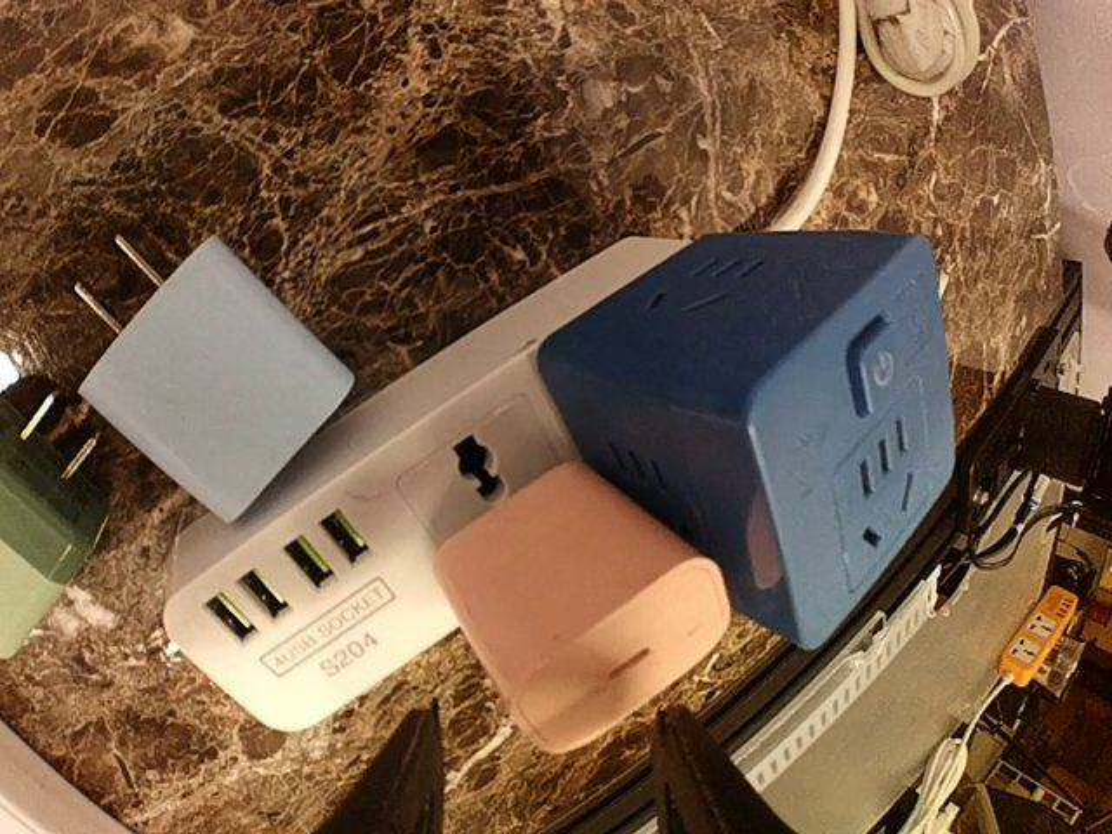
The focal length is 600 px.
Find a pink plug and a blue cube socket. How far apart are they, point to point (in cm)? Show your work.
Pink plug: pixel (584, 600), depth ≈ 9.3 cm
Blue cube socket: pixel (765, 435), depth ≈ 7.6 cm
Offset in the image plane ≈ 3.5 cm
Depth offset = 9.3 - 7.6 = 1.7 cm
Straight-line distance = √(offset in the image plane² + depth offset²) = √(3.5² + 1.7²) = 3.9 cm
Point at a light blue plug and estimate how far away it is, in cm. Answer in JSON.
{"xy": [218, 374], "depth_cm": 10.1}
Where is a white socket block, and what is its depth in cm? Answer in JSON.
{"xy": [296, 607], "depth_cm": 11.5}
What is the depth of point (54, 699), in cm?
11.7
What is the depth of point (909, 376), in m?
0.091
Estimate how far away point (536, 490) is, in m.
0.116
